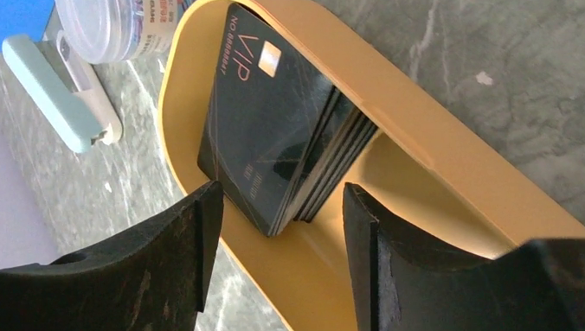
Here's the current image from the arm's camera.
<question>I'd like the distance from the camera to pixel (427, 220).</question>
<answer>15 cm.</answer>
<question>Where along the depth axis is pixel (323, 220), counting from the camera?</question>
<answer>18 cm.</answer>
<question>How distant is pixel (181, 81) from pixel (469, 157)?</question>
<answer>12 cm.</answer>
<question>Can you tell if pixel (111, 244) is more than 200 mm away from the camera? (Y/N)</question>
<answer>N.</answer>
